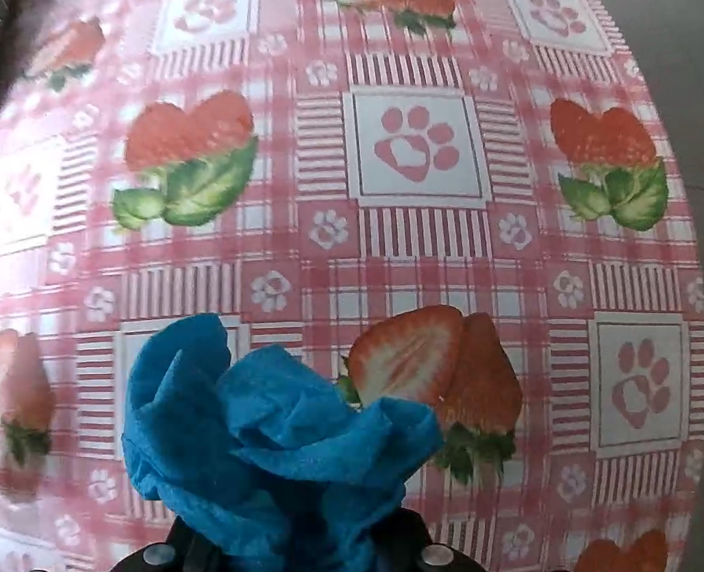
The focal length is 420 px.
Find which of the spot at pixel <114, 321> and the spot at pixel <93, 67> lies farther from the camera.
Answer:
spot at pixel <93, 67>
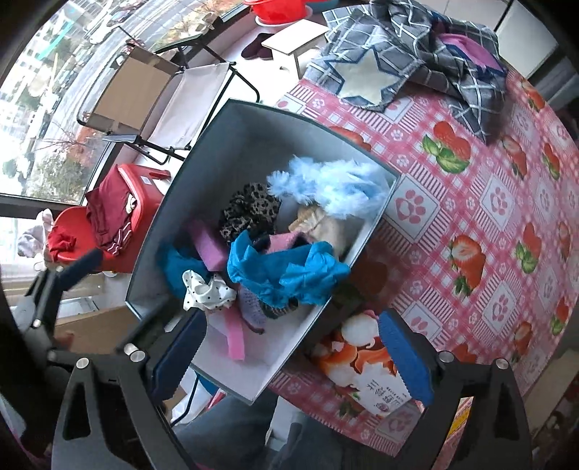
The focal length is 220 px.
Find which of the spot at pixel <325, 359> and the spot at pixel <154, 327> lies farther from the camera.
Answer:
spot at pixel <325, 359>
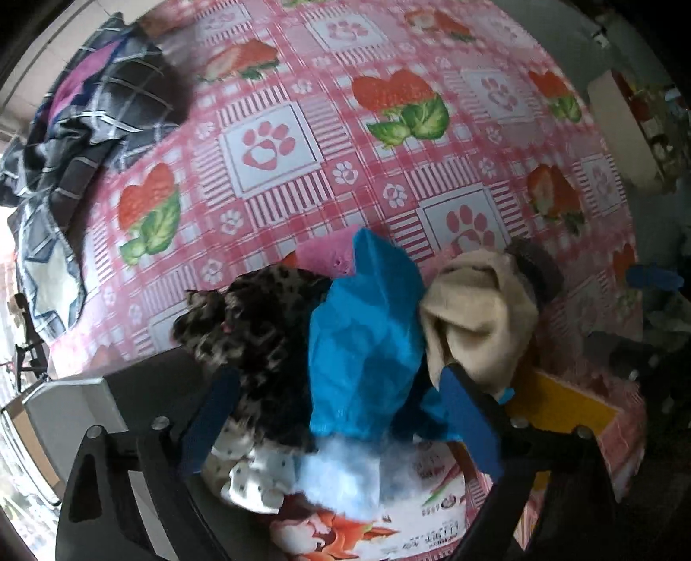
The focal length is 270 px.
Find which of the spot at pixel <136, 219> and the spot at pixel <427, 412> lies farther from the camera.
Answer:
spot at pixel <136, 219>
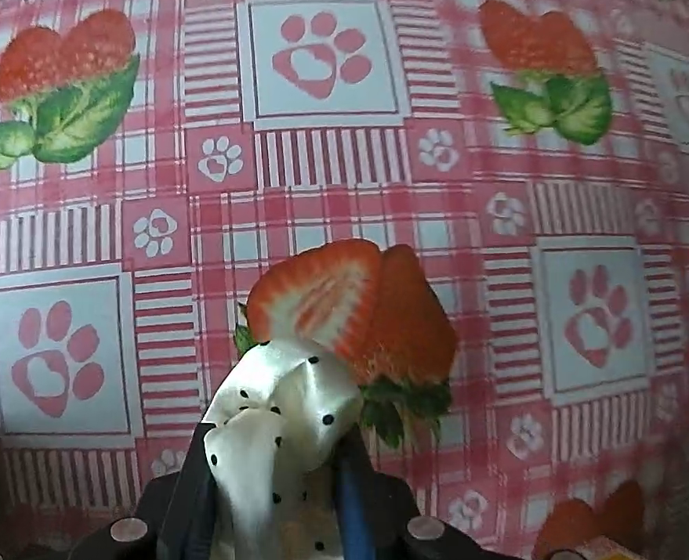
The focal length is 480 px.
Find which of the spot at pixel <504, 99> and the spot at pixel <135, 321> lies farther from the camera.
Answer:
spot at pixel <504, 99>
